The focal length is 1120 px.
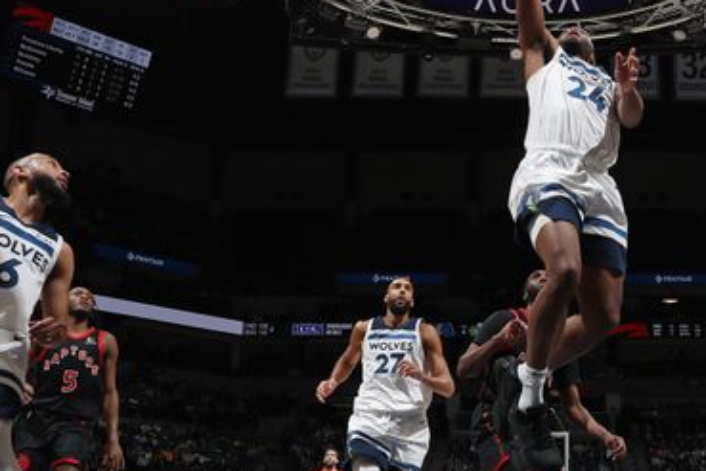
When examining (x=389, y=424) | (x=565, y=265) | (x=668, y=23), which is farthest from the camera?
(x=668, y=23)

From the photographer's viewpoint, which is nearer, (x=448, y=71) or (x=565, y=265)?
(x=565, y=265)

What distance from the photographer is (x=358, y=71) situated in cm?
2683

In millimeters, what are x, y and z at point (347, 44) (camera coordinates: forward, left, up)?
(21081, 101, 3587)

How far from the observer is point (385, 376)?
810 cm

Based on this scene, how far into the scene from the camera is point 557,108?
5091 mm

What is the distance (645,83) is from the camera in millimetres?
26024

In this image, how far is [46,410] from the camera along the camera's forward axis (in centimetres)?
828

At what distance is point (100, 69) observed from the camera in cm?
2884

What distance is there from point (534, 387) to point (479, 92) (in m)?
22.4

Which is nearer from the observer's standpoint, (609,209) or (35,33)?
(609,209)

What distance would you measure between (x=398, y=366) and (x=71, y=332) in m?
2.44

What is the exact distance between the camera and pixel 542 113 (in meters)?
5.12

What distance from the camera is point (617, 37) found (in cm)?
2091

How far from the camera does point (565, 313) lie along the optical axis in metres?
4.82

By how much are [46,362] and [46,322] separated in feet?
9.94

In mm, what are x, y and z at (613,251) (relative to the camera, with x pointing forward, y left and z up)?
(4932, -1164, -76)

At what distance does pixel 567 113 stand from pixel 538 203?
501 millimetres

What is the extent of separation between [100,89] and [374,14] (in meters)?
10.5

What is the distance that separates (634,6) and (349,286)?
2025cm

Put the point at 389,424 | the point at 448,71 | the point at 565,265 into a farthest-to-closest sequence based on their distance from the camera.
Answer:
the point at 448,71
the point at 389,424
the point at 565,265

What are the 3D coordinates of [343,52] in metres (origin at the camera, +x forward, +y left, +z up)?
(27.25, 0.22, 4.45)
